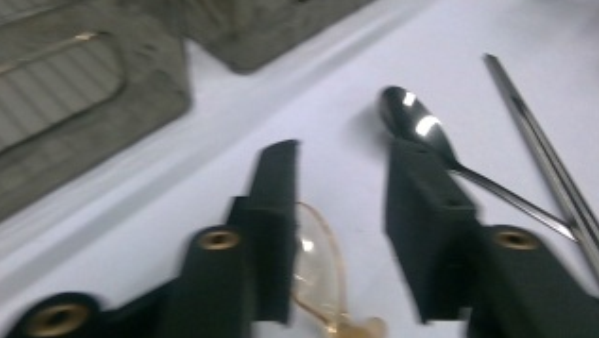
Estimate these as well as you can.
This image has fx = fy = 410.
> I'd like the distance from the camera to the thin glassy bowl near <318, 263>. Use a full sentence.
Relative to the camera, the thin glassy bowl near <318, 263> sits at a depth of 0.166m.
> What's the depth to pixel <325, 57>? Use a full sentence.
Looking through the camera, pixel <325, 57> is about 0.244m away.
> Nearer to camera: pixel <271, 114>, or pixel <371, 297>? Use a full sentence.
Weighing pixel <271, 114> against pixel <371, 297> for camera distance, the nearer is pixel <371, 297>.
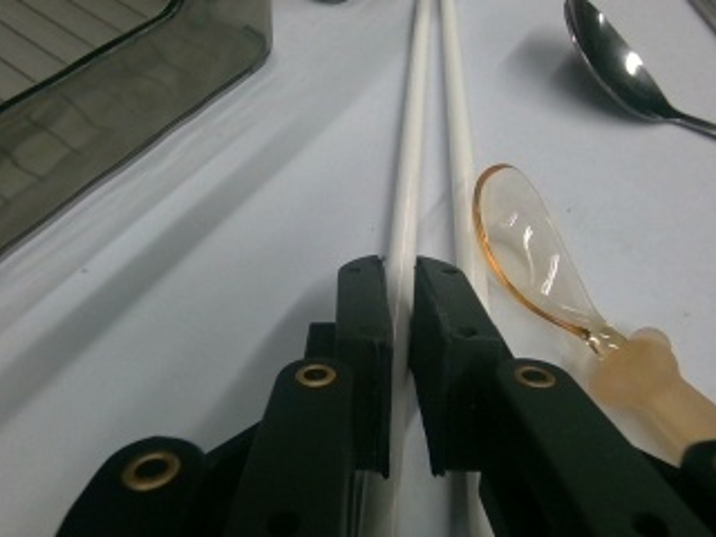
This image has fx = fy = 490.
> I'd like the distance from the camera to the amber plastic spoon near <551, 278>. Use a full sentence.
Relative to the camera, the amber plastic spoon near <551, 278> sits at a depth of 0.127m.
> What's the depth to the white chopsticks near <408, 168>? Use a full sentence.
Looking through the camera, the white chopsticks near <408, 168> is about 0.139m away.
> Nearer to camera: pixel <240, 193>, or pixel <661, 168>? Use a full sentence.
Weighing pixel <240, 193> against pixel <661, 168> for camera distance, the nearer is pixel <240, 193>.
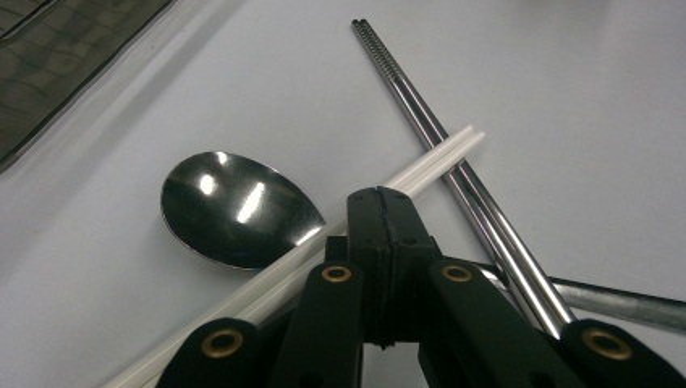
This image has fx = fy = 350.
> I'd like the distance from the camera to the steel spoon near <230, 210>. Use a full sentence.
Relative to the camera, the steel spoon near <230, 210> sits at a depth of 0.103m.
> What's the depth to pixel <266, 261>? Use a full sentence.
Looking through the camera, pixel <266, 261> is about 0.106m away.
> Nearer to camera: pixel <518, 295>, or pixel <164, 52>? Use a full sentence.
Weighing pixel <518, 295> against pixel <164, 52> for camera distance, the nearer is pixel <518, 295>.
